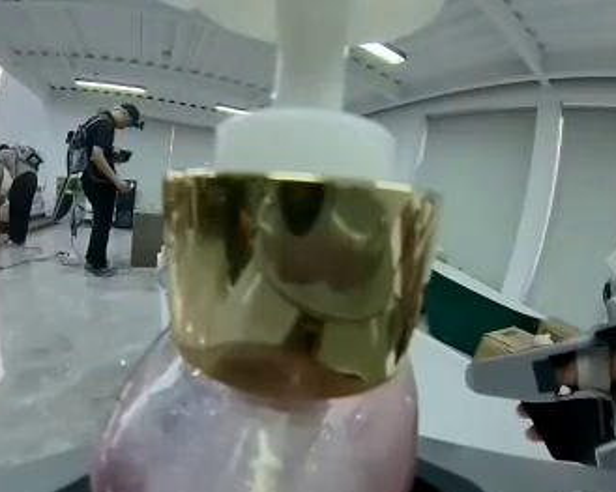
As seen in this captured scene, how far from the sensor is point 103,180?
2.251 metres

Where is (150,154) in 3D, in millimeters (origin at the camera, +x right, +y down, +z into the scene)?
(-3138, -1982, 5213)

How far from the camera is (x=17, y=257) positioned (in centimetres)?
223.7

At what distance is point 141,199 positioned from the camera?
17.489 feet

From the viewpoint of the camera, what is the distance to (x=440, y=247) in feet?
12.173

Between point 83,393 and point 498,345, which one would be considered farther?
point 498,345

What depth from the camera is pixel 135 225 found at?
2.071 metres

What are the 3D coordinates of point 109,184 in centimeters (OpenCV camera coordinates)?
(-184.1, -64.8, 229.1)

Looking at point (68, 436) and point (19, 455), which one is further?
point (68, 436)

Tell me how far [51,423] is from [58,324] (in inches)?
36.37

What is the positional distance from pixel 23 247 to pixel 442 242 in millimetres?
5542

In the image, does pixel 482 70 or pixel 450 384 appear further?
pixel 482 70

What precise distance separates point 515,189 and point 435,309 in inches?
65.88

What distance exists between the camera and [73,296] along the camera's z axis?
69.13 inches

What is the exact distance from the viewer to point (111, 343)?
1.324 m

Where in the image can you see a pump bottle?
(259,463)

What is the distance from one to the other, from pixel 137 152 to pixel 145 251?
13.463 ft

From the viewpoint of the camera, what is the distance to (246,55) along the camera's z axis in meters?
3.732
